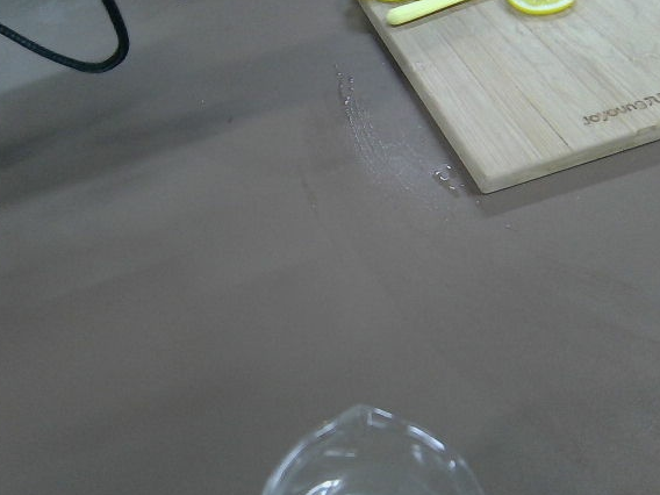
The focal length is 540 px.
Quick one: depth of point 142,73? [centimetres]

approx. 54.8 cm

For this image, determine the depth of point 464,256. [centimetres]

approx. 35.3 cm

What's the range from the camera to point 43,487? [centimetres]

approx. 29.7 cm

